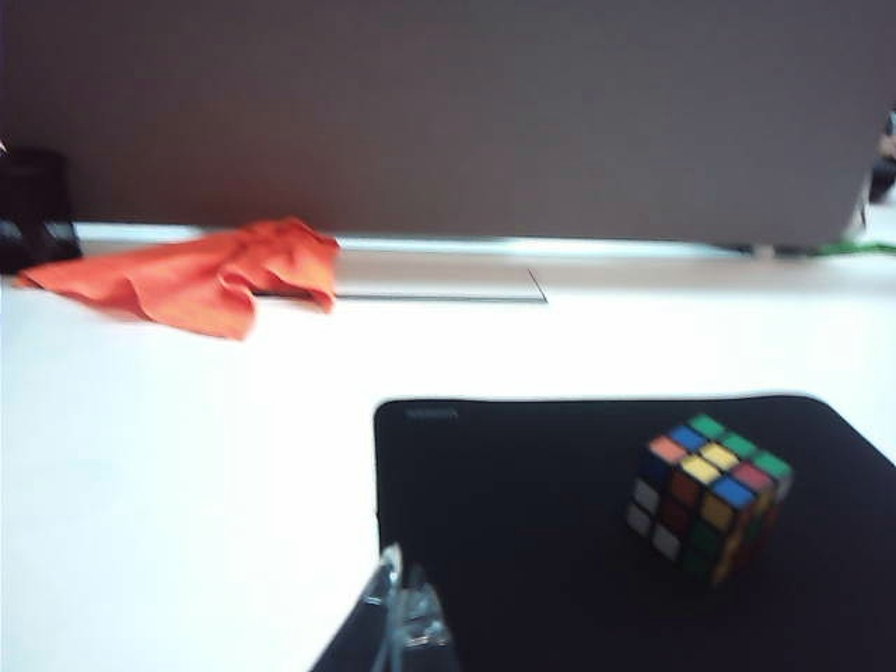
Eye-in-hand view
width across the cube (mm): 83
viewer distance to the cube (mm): 321
